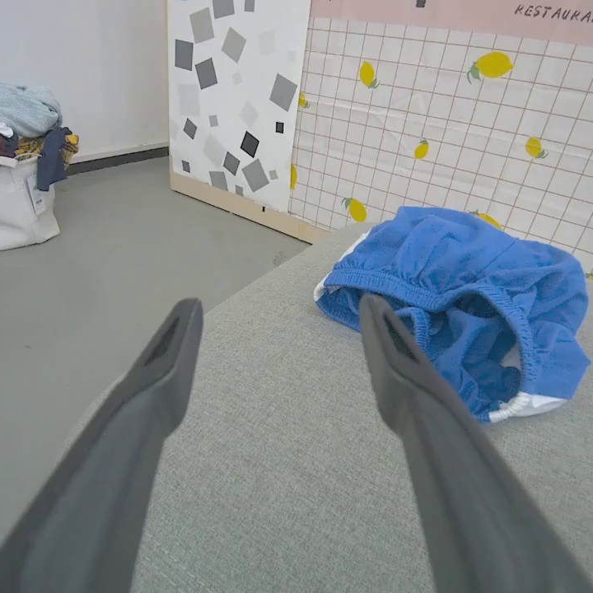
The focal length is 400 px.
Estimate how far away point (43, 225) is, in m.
1.186
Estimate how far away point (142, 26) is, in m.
1.599
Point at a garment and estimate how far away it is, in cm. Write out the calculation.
Pixel: (484, 293)
Edge pixels: (370, 230), (581, 377)
Size in pixels = √((581 - 370)² + (377 - 230)²) = 257 px
Real size ≈ 17.4 cm
Depth = focal length × real size / size in pixels = 400 × 17.4 / 257 = 27.1 cm
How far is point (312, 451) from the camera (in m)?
0.244
